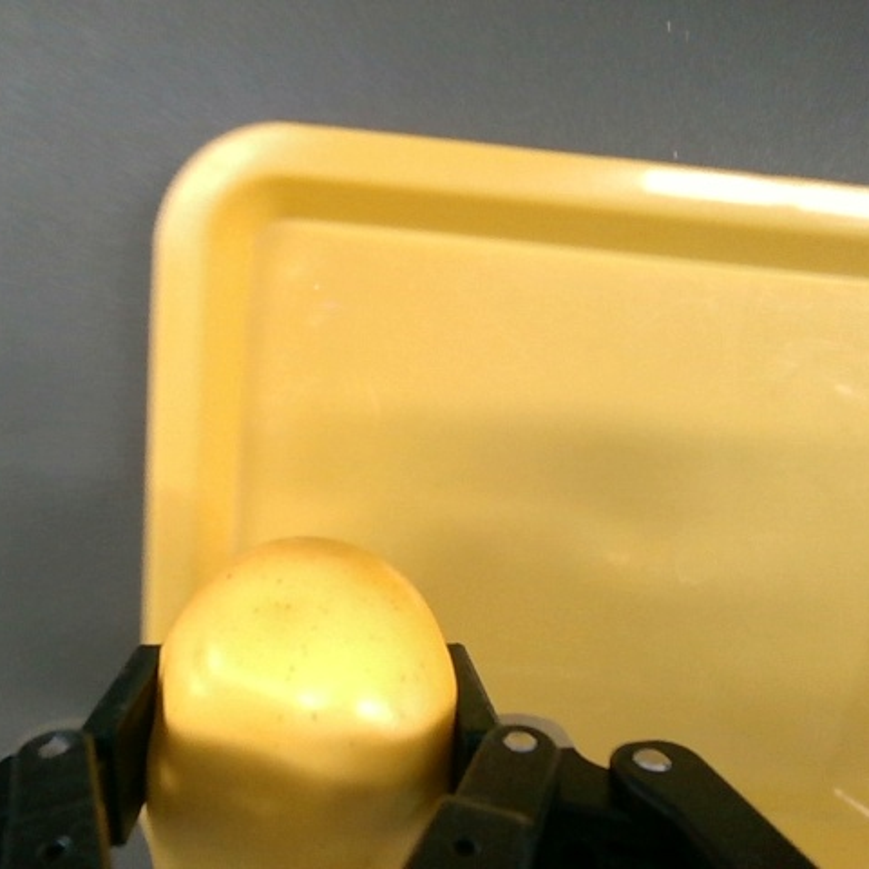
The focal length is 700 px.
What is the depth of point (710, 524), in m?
0.253
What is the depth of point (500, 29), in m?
0.218
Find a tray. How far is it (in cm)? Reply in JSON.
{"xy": [605, 393], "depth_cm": 24.1}
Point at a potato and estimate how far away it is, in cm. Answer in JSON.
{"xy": [299, 750], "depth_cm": 11.3}
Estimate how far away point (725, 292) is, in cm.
23.4
